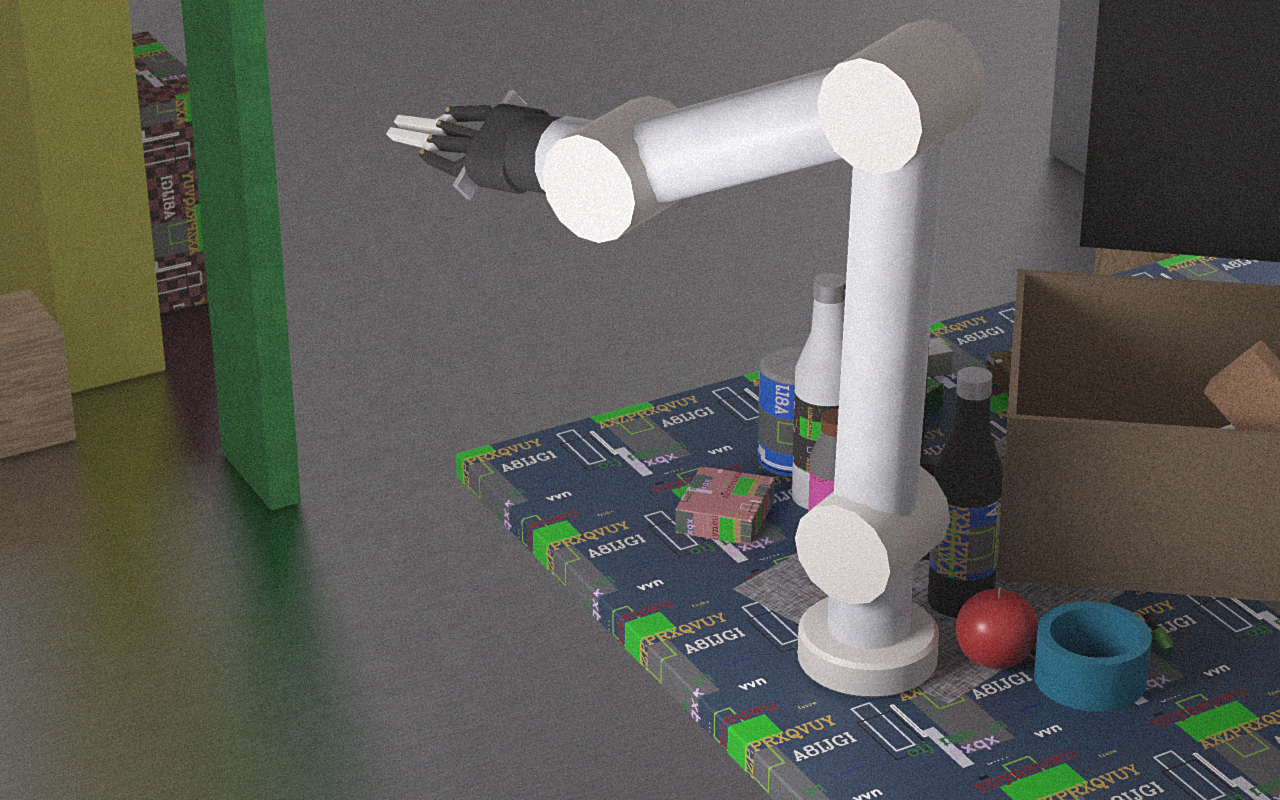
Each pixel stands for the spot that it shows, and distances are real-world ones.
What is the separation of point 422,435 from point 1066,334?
1787 millimetres

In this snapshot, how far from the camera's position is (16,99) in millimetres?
4239

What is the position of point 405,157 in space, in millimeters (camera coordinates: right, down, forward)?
(-451, -466, 5239)

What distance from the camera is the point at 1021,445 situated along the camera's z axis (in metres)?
2.417

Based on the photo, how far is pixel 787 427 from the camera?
262.0cm

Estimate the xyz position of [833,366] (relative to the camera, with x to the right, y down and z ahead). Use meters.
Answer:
(0.179, -0.031, 2.527)

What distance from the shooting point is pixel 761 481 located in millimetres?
2593

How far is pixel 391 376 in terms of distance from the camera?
446.7 cm

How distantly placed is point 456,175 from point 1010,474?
559 mm

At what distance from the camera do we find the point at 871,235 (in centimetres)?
214.3

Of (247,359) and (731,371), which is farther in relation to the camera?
(731,371)

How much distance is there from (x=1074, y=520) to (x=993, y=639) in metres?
0.177

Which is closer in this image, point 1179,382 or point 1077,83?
point 1179,382

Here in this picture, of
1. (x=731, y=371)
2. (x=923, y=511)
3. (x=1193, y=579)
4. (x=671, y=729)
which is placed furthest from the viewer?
(x=731, y=371)

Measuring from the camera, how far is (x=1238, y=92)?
2.797 m

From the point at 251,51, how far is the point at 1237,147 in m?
1.494

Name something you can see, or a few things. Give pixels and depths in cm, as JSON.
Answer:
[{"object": "plug", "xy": [1160, 636], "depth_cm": 238.7}, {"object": "box", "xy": [725, 505], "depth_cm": 255.5}]

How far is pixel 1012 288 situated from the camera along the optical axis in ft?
15.542
